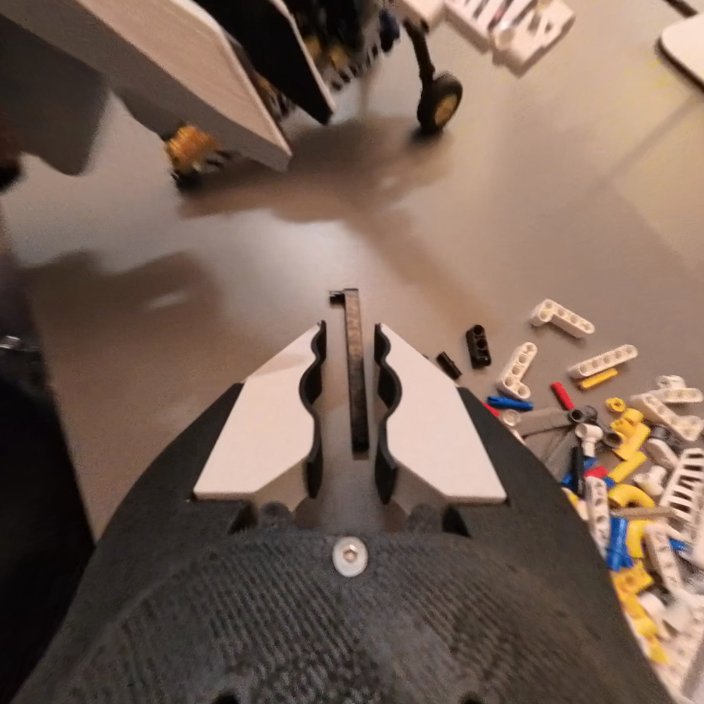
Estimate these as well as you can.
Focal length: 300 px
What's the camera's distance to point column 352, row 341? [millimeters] 164
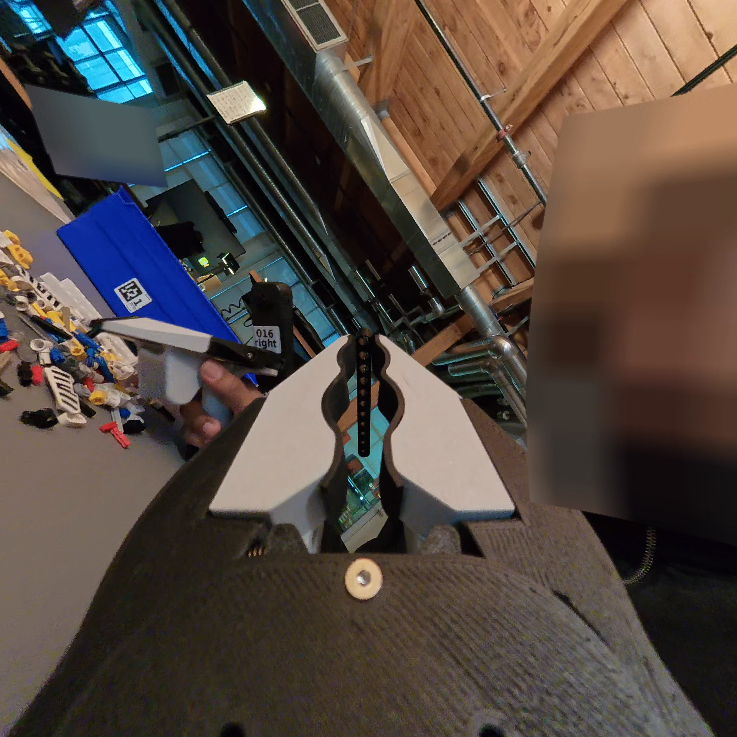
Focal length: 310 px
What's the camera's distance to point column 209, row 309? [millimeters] 407
